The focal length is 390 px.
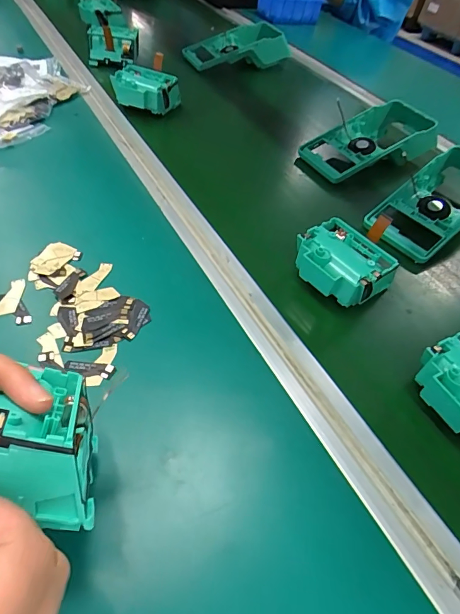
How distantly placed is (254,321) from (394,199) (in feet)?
0.784

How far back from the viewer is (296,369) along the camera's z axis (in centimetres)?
29.4

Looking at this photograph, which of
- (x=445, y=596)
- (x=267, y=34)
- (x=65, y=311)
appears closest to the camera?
(x=445, y=596)

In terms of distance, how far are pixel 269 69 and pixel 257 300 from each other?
0.594 m

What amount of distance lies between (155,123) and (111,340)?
15.53 inches

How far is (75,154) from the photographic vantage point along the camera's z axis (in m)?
0.468

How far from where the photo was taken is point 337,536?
0.766ft

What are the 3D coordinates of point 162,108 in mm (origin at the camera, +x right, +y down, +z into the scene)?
(-95, -280, 549)

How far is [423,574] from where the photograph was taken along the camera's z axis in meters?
0.218

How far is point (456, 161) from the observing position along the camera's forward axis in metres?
0.476

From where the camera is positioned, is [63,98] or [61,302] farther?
[63,98]

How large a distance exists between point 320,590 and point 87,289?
10.38 inches

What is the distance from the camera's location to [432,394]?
27.4cm

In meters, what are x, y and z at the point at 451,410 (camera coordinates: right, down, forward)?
(0.150, 0.070, 0.263)

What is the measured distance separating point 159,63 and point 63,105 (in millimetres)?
156

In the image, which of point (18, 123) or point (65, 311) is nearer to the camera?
point (65, 311)

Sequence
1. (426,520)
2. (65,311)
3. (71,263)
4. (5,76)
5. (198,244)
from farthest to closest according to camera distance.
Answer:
(5,76), (198,244), (71,263), (65,311), (426,520)

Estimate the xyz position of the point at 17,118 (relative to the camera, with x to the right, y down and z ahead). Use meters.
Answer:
(-0.263, -0.233, 0.483)

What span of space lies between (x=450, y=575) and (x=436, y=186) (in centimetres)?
43.9

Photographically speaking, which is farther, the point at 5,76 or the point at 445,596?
the point at 5,76

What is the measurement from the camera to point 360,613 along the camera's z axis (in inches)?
8.23

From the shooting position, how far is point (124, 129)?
0.513m

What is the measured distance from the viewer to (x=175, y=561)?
21.8cm
